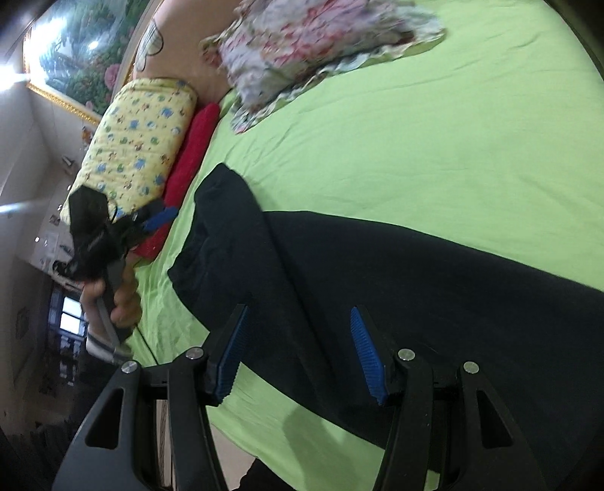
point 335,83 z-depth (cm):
29.6
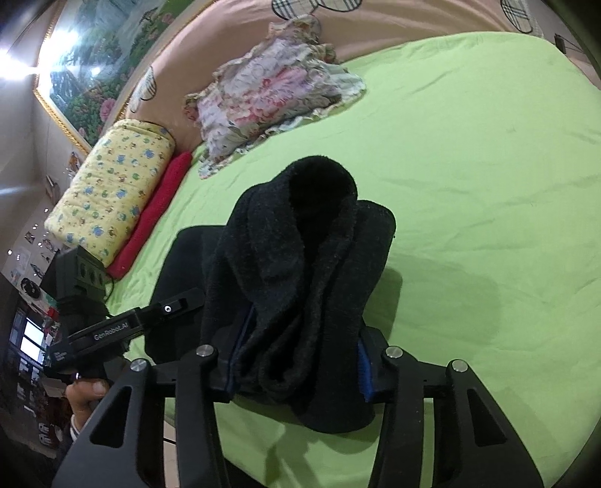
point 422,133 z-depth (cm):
22.7
